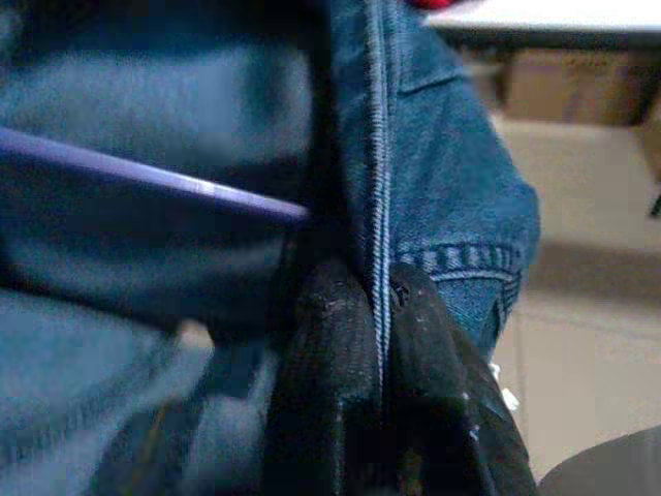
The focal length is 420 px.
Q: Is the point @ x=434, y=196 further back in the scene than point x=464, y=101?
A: nope
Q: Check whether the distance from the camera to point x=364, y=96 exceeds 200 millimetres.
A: nope
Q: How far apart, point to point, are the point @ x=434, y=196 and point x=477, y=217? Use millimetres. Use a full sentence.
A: The straight-line distance between the point @ x=434, y=196 and point x=477, y=217 is 14 millimetres.
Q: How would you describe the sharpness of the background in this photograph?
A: The background is blurry and lacks fine detail.
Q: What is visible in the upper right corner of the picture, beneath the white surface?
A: Brown cardboard boxes
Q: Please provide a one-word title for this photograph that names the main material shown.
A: Denim
